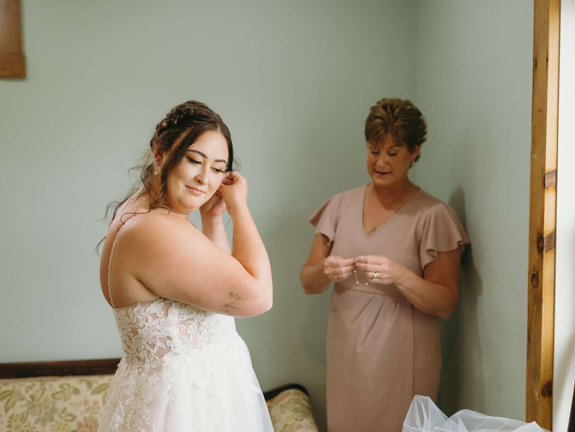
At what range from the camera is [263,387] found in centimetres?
226

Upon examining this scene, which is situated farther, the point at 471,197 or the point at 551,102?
the point at 471,197

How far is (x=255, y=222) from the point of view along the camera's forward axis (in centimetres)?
219

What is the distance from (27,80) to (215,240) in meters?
1.40

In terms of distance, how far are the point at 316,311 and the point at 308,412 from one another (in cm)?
47

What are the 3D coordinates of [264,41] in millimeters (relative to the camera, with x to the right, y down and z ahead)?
(-110, -841, 2166)

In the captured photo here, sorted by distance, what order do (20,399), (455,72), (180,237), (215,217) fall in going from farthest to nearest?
(20,399) → (455,72) → (215,217) → (180,237)

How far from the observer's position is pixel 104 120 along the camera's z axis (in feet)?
7.03

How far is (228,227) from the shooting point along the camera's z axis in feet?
7.20

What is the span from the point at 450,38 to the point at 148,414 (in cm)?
170

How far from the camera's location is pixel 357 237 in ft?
5.62

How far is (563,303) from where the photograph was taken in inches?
44.8

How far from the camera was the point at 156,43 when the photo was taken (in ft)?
7.01

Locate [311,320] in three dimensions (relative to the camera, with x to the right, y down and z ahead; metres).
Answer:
(0.12, 0.53, 2.27)

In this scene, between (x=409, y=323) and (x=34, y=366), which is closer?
(x=409, y=323)

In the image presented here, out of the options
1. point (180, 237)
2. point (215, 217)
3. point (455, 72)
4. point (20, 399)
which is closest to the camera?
point (180, 237)

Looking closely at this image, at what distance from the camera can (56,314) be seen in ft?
7.13

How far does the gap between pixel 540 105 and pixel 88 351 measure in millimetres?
2135

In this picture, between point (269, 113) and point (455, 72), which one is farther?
point (269, 113)

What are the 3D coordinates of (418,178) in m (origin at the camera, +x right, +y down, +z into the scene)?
(0.67, -0.19, 2.27)

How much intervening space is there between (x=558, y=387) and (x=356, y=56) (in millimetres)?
1658

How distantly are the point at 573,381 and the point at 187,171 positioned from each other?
44.0 inches

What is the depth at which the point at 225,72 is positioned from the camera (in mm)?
2164
